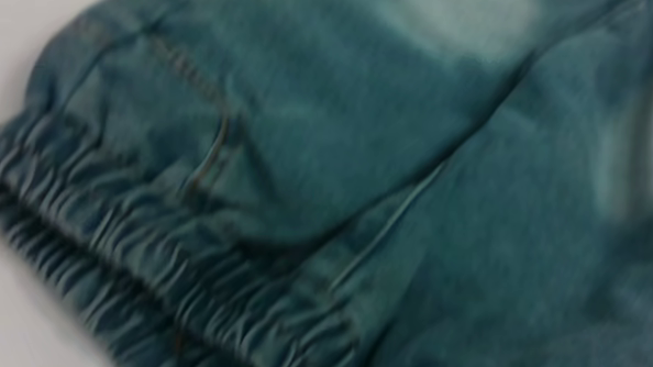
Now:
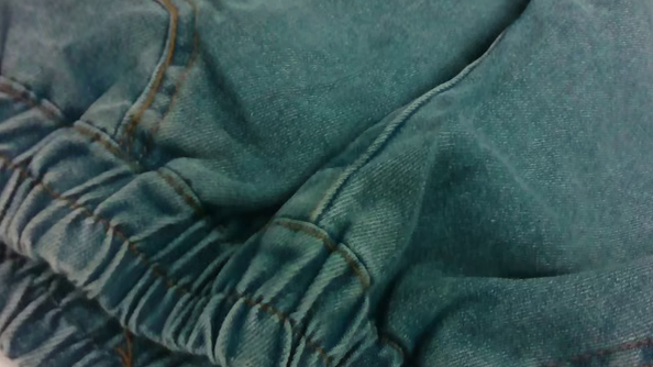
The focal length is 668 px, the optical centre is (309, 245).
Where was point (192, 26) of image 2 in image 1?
[239, 122]
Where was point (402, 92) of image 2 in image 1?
[390, 179]
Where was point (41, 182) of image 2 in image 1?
[128, 217]
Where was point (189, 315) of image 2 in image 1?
[226, 320]
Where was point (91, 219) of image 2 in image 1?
[162, 243]
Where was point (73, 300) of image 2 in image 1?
[142, 300]
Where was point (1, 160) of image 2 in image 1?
[101, 200]
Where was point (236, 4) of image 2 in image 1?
[271, 110]
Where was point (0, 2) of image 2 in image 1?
[102, 97]
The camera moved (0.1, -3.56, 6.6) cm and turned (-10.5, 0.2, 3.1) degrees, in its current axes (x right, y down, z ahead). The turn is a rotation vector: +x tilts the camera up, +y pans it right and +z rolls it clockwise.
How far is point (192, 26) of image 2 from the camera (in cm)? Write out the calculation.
Match in image 1: (239, 122)
Lens distortion: small
With the camera's turn undone = (239, 122) rotated by (10.5, -0.2, -3.1) degrees = (223, -6)
Shift in y = -6 − 26 = -32 px
Pixels from centre = -6 − 245 = -251 px
Depth = (focal length × move down − pixels from centre × move ahead) / shift = (668 × (-3.56) − (-251) × 6.6) / (-32) = (-2378.08 − (-1656.6)) / (-32) = -721.48 / (-32) = 22.5 cm
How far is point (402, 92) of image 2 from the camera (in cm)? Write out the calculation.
Match in image 1: (390, 179)
Lens distortion: small
With the camera's turn undone = (390, 179) rotated by (10.5, -0.2, -3.1) degrees = (383, 47)
Shift in y = 47 − 92 = -45 px
Pixels from centre = 47 − 245 = -198 px
Depth = (focal length × move down − pixels from centre × move ahead) / shift = (668 × (-3.56) − (-198) × 6.6) / (-45) = (-2378.08 − (-1306.8)) / (-45) = -1071.28 / (-45) = 23.8 cm
